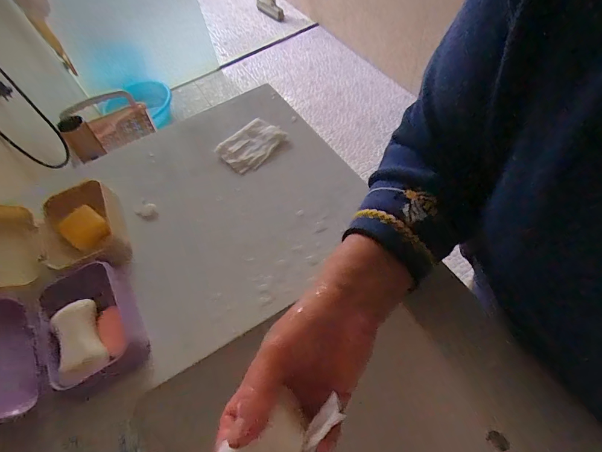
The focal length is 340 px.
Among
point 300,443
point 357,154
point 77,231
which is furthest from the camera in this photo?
point 357,154

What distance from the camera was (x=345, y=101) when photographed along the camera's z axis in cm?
188.0

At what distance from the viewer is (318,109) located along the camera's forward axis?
181.2 cm

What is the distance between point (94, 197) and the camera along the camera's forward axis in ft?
1.52

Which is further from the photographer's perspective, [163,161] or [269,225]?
[163,161]

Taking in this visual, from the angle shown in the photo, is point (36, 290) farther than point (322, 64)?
No

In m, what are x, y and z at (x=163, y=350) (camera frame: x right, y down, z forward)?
(-0.146, 0.132, 0.362)

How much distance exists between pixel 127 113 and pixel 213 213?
0.68 metres

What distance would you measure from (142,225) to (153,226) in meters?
0.01

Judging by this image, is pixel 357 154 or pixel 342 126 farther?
pixel 342 126

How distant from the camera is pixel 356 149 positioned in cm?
162.9

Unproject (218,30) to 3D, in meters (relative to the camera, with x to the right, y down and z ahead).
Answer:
(-0.527, -1.249, 2.181)

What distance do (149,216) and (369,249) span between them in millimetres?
331

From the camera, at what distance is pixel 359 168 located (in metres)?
1.58

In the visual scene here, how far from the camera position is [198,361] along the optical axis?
35.9 cm

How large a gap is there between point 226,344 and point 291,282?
0.317ft

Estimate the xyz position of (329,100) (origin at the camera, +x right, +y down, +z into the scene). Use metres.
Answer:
(0.153, -0.686, 1.860)

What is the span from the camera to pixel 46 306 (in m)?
0.38

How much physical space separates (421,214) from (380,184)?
2.05 inches

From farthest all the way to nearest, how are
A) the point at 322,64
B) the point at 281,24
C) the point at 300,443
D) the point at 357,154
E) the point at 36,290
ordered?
the point at 281,24 → the point at 322,64 → the point at 357,154 → the point at 36,290 → the point at 300,443

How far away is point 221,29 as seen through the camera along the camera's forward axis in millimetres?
2202

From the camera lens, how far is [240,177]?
492 mm

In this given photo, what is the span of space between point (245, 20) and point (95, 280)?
2418 mm
